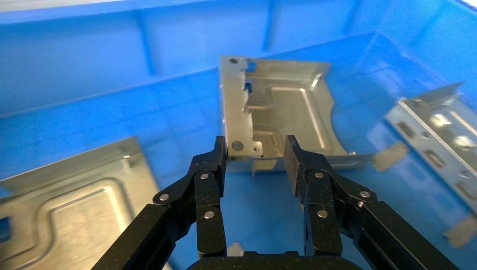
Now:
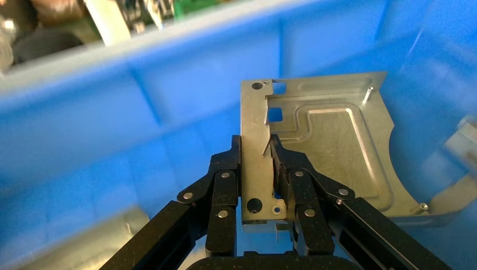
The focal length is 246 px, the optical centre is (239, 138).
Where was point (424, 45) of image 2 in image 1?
[379, 42]
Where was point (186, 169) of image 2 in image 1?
[176, 116]
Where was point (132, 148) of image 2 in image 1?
[121, 93]
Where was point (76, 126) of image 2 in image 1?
[71, 61]
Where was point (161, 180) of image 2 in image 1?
[152, 124]
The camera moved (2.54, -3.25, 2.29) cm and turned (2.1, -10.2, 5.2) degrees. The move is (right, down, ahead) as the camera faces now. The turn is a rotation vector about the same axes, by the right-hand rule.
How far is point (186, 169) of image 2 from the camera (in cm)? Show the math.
In image 1: (176, 116)
Lens distortion: small
With the camera's turn undone = (176, 116) rotated by (-2.1, 10.2, -5.2) degrees = (220, 129)
Disparity in y = 129 - 169 = -40 px
Pixels from centre = 129 - 138 = -9 px
Depth = (focal length * move down - pixels from centre * move ahead) / disparity = (246 * (-3.25) - (-9) * 2.29) / (-40) = (-799.5 - (-20.61)) / (-40) = -778.89 / (-40) = 19.5 cm
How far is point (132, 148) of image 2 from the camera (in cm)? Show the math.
In image 1: (121, 93)
Lens distortion: small
With the camera's turn undone = (121, 93) rotated by (-2.1, 10.2, -5.2) degrees = (169, 113)
Disparity in x = 169 - 132 = 37 px
Pixels from centre = 169 - 239 = -70 px
Depth = (focal length * move right - pixels from centre * move ahead) / disparity = (246 * 2.54 - (-70) * 2.29) / 37 = (624.84 - (-160.3)) / 37 = 785.14 / 37 = 21.2 cm
